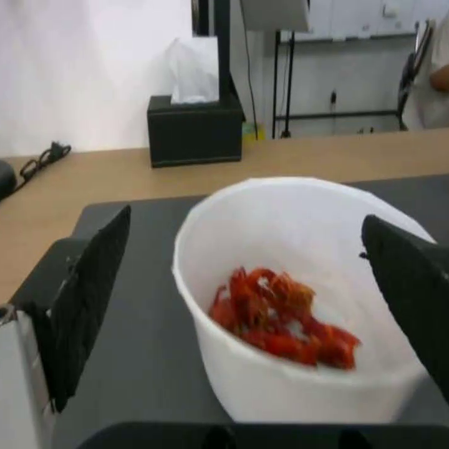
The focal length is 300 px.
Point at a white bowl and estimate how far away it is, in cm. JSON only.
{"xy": [295, 226], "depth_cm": 35.2}
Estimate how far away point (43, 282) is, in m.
0.082
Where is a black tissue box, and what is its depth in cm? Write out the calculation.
Location: (202, 133)
Endpoints: (148, 131), (241, 130)
Size in the image = √((241 - 148)² + (131 - 130)²) = 93 px
Actual size ≈ 19.5 cm
Depth = focal length × actual size / size in the image = 300 × 19.5 / 93 = 62.9 cm
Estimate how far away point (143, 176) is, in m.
0.630
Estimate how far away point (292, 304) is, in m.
0.309
